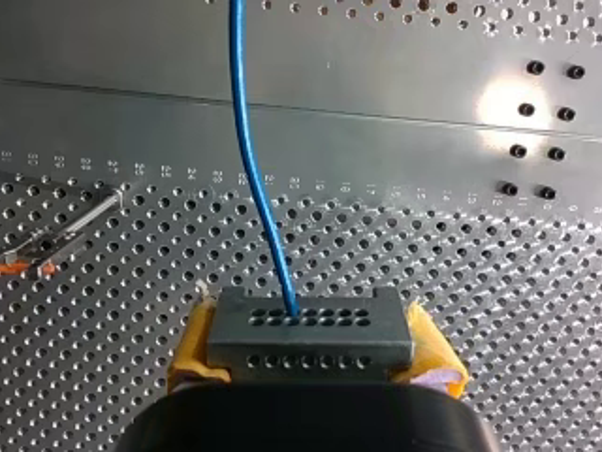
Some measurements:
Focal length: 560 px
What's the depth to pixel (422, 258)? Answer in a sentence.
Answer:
The camera sees pixel (422, 258) at a depth of 460 millimeters.
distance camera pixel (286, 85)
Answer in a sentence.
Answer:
From the viewpoint of this photo, pixel (286, 85) is 420 millimeters away.
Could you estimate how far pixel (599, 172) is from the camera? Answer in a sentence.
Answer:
The depth of pixel (599, 172) is 440 millimeters.
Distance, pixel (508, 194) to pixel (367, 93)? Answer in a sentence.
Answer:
Going straight from pixel (508, 194) to pixel (367, 93) covers 135 millimeters.
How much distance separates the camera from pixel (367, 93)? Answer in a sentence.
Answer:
Along the camera's viewing axis, pixel (367, 93) is 422 millimeters out.
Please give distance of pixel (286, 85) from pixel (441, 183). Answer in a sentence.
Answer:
Pixel (286, 85) and pixel (441, 183) sit about 140 millimeters from each other.
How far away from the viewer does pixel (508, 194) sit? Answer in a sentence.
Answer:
In camera coordinates, pixel (508, 194) has a depth of 440 millimeters.
